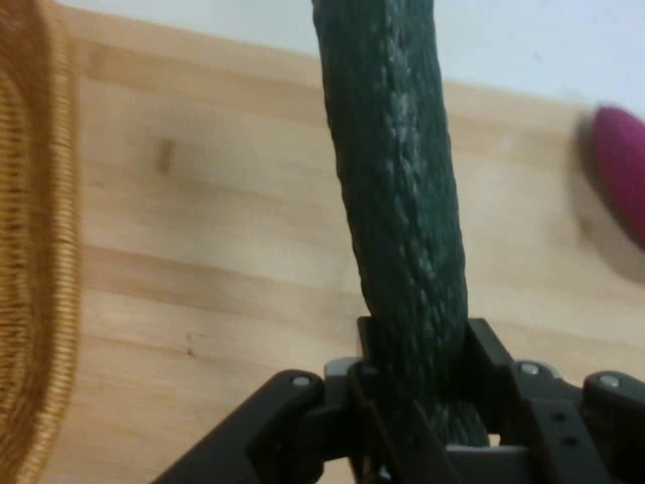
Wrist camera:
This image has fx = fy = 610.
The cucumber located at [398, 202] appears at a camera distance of 5.9 inches.
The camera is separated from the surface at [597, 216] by 14.3 inches.
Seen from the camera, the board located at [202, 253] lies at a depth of 13.6 inches.
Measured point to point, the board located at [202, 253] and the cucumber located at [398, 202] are 8.5 inches apart.
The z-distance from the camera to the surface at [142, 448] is 12.8 inches.
